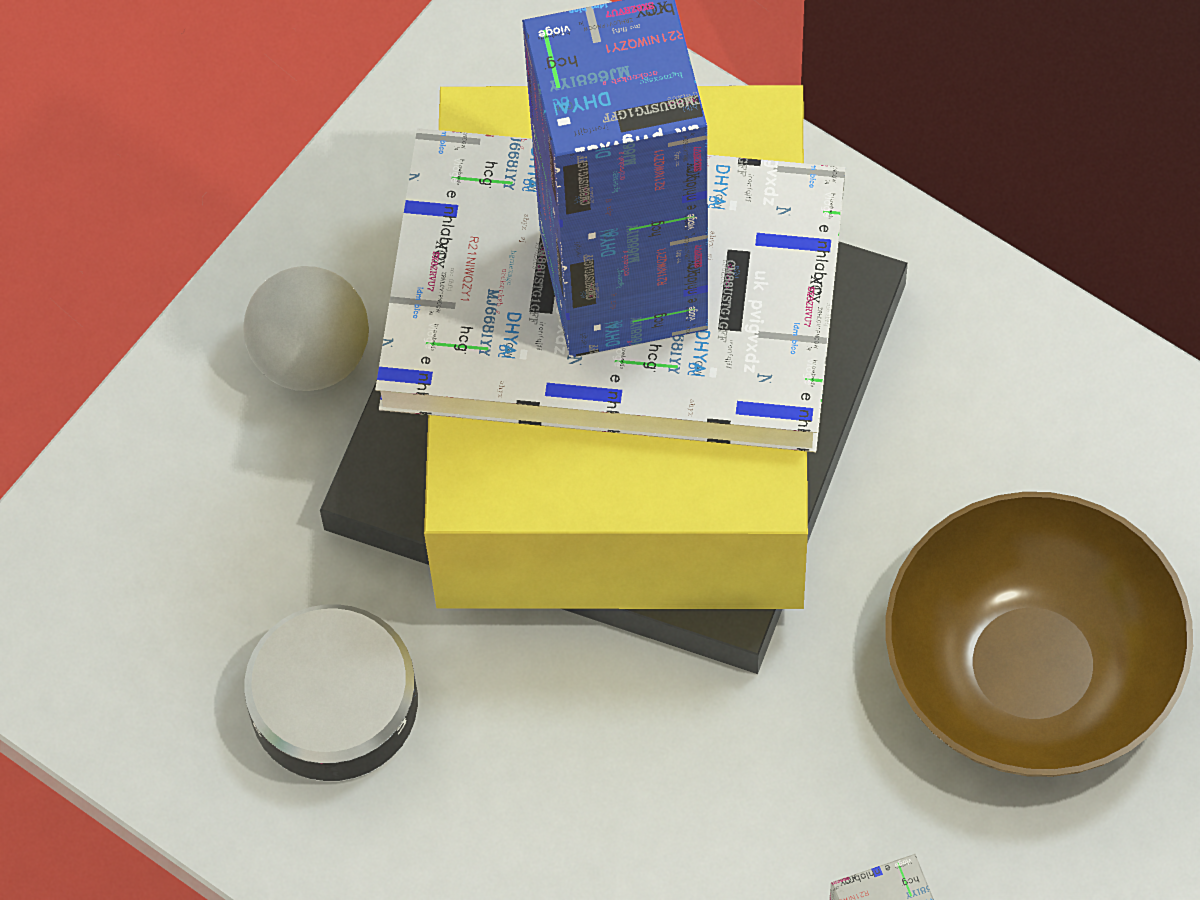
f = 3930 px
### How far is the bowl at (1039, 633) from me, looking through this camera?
About 1.99 m.

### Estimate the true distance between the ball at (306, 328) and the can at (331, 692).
About 0.19 m.

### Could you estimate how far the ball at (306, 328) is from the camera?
About 2.01 m.

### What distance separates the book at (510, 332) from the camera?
About 1.92 m.

